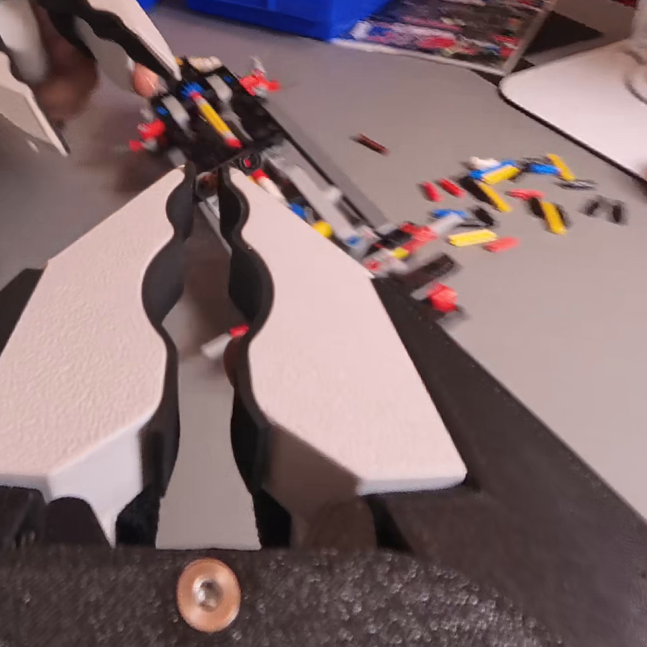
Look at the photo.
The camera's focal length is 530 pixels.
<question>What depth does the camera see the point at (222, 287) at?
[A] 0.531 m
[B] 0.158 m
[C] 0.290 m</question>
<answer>[C] 0.290 m</answer>
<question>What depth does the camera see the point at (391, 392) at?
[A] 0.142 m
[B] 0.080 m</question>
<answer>[B] 0.080 m</answer>
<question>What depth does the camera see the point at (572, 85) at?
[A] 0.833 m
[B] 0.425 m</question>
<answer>[B] 0.425 m</answer>
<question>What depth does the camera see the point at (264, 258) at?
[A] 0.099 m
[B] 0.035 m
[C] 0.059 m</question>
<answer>[A] 0.099 m</answer>
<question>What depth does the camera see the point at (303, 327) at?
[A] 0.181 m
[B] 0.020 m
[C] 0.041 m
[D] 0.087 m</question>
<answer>[D] 0.087 m</answer>
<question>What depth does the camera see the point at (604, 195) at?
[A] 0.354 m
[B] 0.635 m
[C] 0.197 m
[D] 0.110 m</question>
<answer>[A] 0.354 m</answer>
